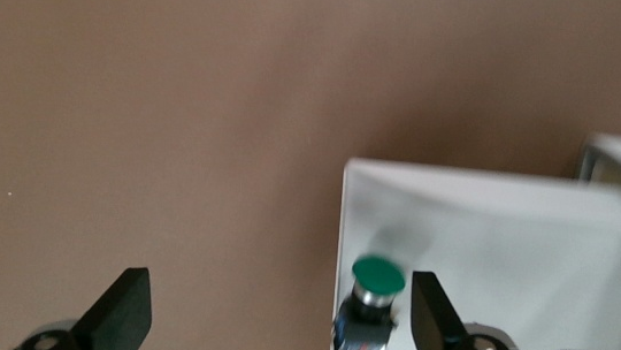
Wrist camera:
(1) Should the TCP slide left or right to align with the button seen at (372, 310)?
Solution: right
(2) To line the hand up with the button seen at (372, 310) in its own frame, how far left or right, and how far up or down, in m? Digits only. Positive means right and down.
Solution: (0.053, 0.093)
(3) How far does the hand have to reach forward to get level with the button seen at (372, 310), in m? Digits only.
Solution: 0.143
